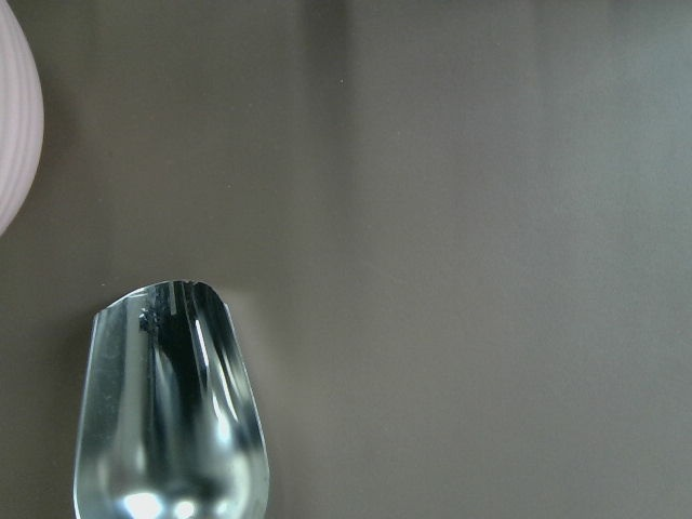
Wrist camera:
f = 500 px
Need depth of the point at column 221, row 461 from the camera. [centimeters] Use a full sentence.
From where the picture was taken, the point at column 221, row 461 is about 25.5 centimeters away.
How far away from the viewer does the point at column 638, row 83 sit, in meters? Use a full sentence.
In this image, the depth of the point at column 638, row 83 is roughly 0.265 meters.
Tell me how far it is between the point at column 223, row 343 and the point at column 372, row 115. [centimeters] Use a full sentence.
In the real scene, the point at column 223, row 343 and the point at column 372, row 115 are separated by 14.4 centimeters, point to point.
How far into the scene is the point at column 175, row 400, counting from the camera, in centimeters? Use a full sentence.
The camera sees the point at column 175, row 400 at a depth of 25.4 centimeters.
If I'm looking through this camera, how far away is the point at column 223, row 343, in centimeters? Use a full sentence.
The z-distance from the camera to the point at column 223, row 343 is 25.9 centimeters.
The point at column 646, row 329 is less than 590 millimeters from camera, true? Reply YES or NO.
YES
